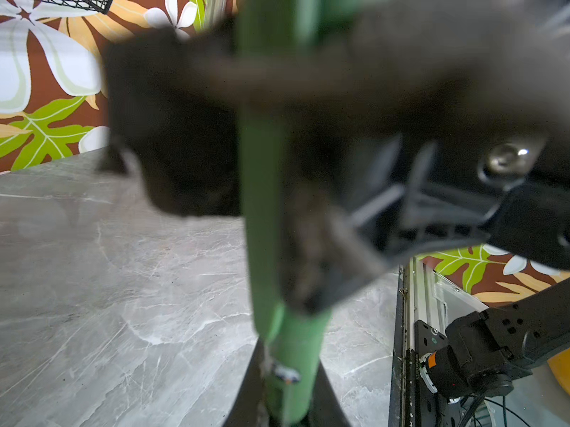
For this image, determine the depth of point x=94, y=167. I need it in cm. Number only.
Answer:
47.2
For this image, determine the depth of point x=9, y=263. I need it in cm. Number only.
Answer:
31.1
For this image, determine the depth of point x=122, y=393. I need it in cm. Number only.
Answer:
26.7
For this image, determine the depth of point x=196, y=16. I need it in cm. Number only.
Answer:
56.4
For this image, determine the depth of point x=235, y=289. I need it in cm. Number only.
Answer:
40.6
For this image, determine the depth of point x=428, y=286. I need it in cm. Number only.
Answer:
60.7
